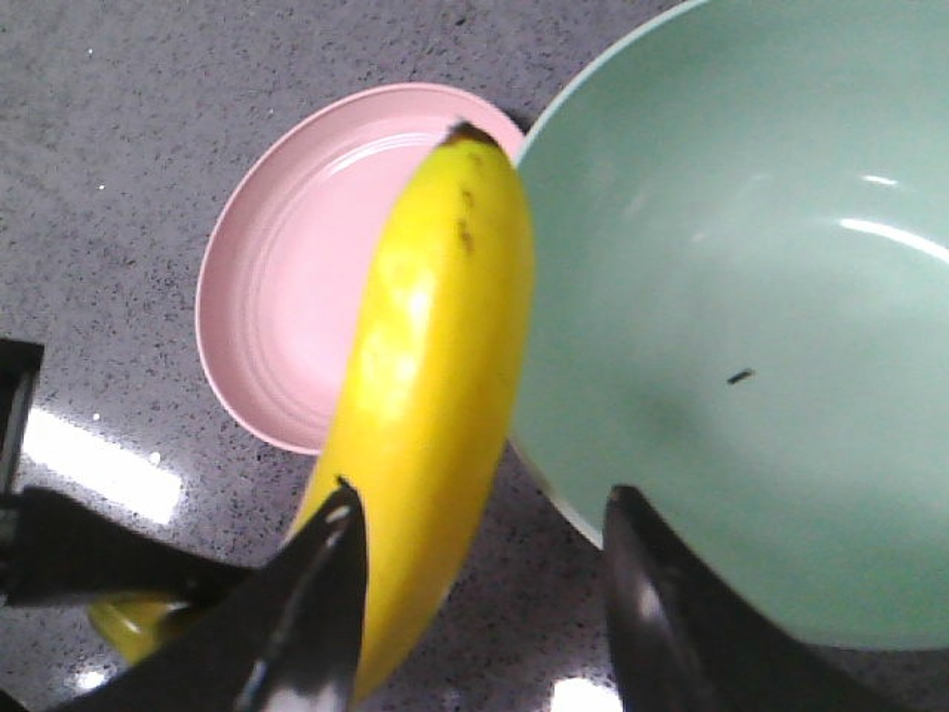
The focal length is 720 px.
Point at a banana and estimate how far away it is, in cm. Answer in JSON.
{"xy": [433, 370], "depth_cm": 14.2}
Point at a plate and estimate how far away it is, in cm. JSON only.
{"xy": [294, 236], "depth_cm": 40.5}
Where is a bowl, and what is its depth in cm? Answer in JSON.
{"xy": [736, 177], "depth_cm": 28.5}
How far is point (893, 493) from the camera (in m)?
0.236
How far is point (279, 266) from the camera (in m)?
0.402
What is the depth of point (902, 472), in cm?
24.1
